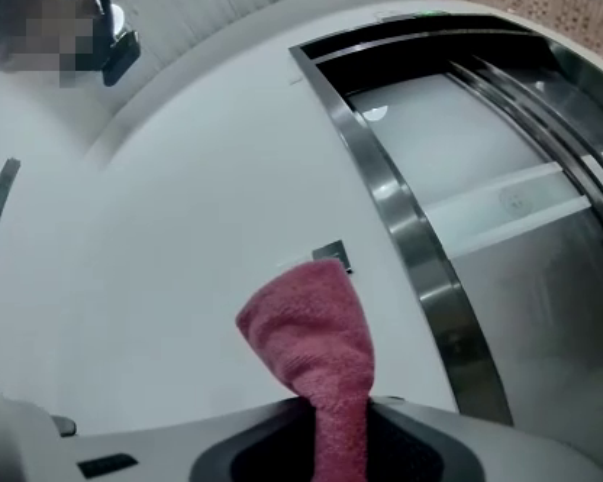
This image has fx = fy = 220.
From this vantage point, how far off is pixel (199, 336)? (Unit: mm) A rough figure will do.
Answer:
551 mm
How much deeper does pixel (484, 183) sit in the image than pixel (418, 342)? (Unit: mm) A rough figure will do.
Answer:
272 mm
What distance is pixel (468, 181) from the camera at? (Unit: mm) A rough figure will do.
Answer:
635 mm
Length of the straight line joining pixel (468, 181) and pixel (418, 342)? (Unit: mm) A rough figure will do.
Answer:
627 mm
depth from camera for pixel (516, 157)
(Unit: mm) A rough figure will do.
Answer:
600 mm
